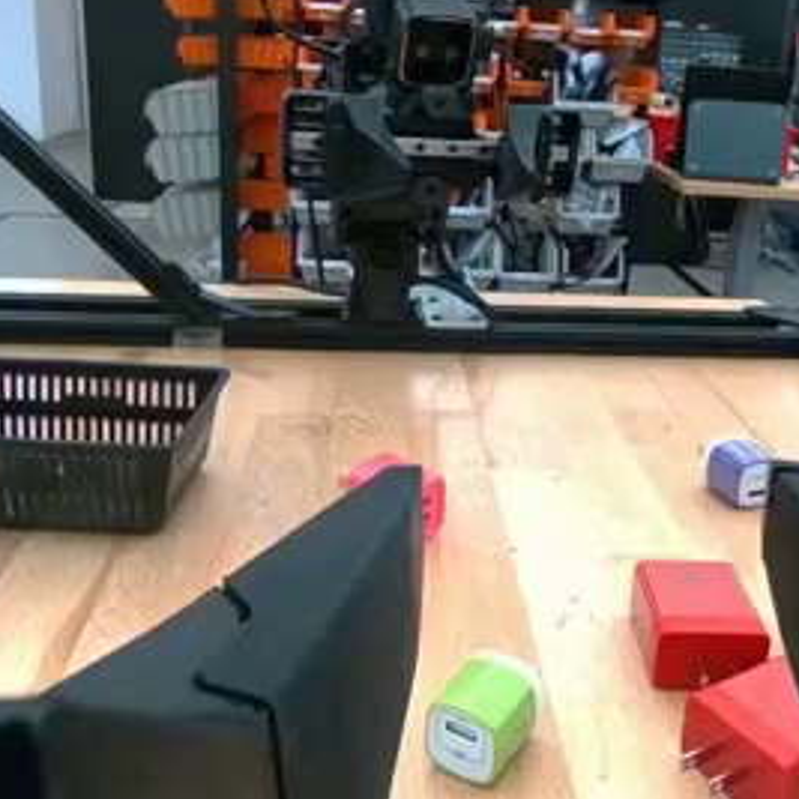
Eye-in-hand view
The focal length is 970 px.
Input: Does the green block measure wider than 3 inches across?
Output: No
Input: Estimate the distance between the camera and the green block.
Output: 13 inches
